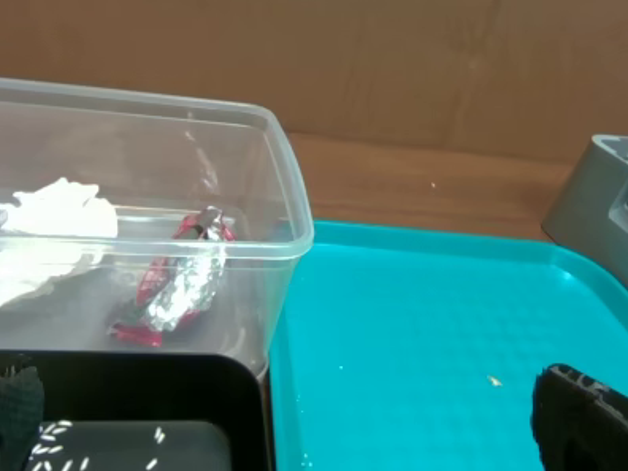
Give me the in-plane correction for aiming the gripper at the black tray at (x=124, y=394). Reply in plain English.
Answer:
Needs 8.2 centimeters left and 12.5 centimeters down to point at the black tray.
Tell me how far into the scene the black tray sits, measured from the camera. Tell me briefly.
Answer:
It's roughly 25.5 centimeters from the lens.
